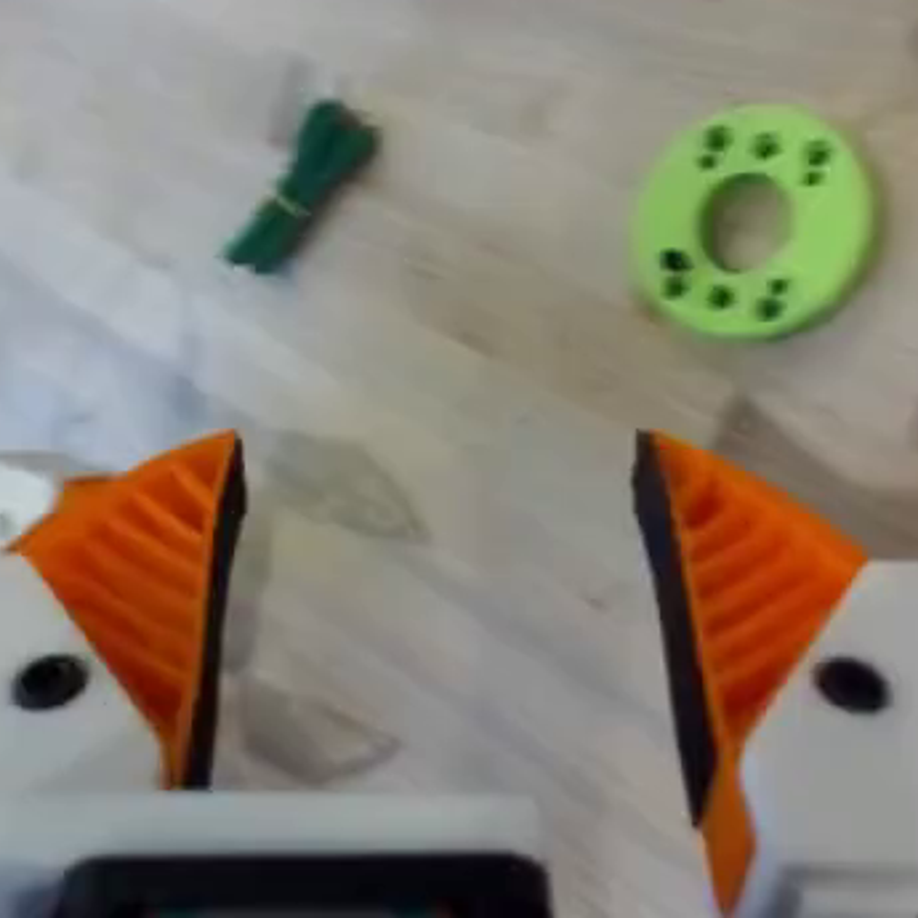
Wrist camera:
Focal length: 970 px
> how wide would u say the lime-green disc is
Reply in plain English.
From the image, the width of the lime-green disc is estimated at 9 centimeters.
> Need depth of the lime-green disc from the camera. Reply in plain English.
The distance between the lens and the lime-green disc is 37 centimeters.
